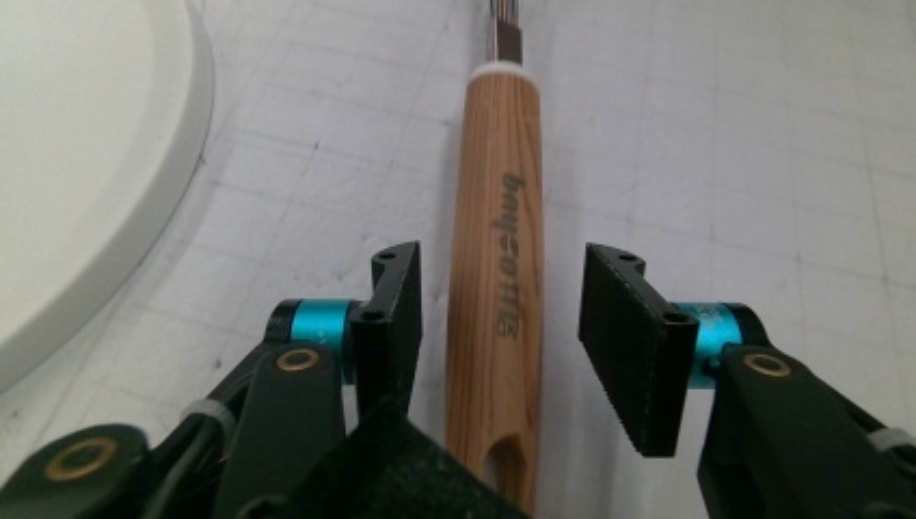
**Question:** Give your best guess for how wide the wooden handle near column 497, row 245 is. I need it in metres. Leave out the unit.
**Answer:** 0.018

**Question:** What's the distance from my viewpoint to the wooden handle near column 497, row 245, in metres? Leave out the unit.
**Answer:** 0.104

